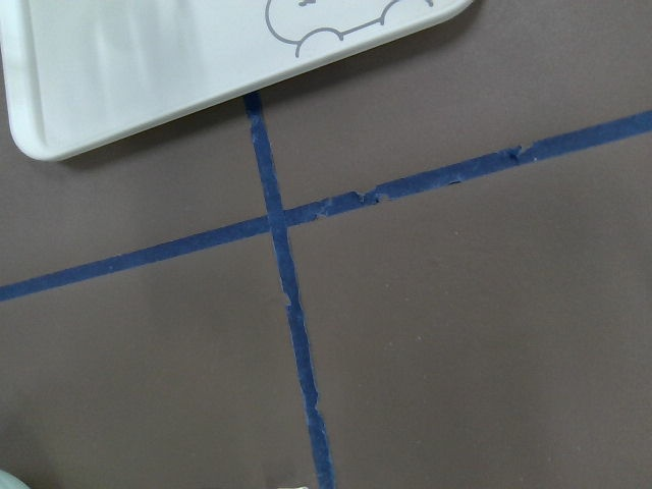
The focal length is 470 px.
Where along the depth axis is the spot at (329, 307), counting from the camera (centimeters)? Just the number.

25.4

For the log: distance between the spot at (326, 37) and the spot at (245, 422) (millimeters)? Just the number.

220

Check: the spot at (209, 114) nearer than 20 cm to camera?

No

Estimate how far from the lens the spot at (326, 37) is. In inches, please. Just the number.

10.4

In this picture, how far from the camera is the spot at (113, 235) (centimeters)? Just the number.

29.7

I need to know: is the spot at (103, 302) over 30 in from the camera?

No

